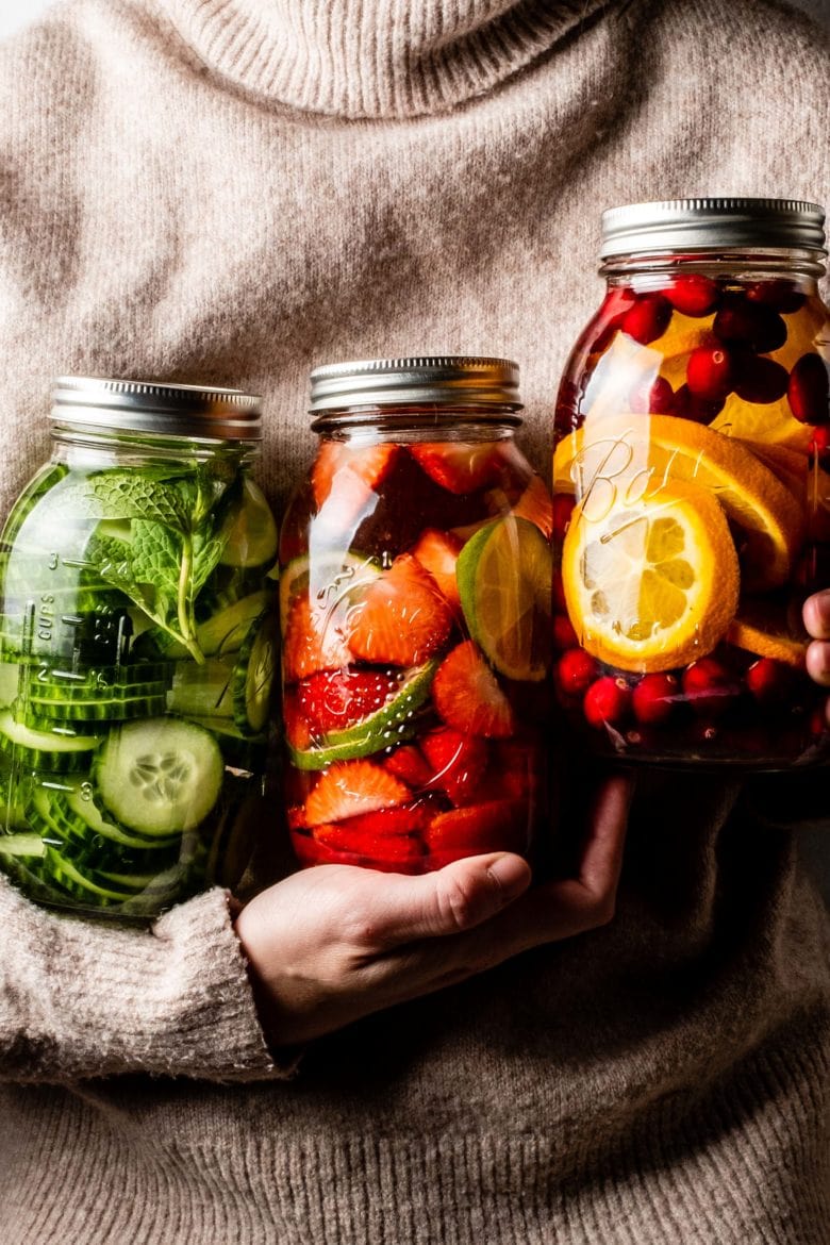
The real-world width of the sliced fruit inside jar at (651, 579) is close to 6.1cm.
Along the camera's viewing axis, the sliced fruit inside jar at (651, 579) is 64.9cm out.
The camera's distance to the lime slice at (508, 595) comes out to 67.9cm.
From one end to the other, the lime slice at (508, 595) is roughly 5.4cm.
